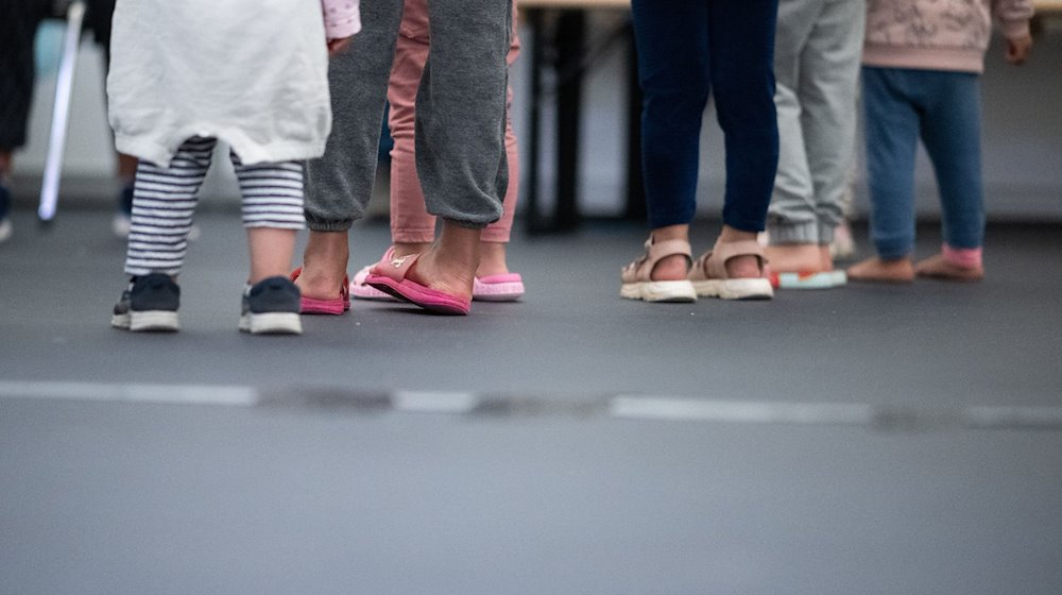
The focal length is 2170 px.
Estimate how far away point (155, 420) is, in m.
2.32
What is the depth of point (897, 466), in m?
2.23
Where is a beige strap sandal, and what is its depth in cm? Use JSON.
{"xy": [717, 273], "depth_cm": 341.3}
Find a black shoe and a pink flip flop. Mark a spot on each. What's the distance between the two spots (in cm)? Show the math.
Black shoe: pixel (148, 304), depth: about 280.5 cm
Pink flip flop: pixel (410, 288), depth: about 304.8 cm
Offset across the image: about 32.7 cm
Depth offset = 304.8 - 280.5 = 24.3 cm
Total distance = sqrt(offset across the image^2 + depth offset^2) = sqrt(32.7^2 + 24.3^2) = 40.7 cm
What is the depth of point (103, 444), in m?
2.26
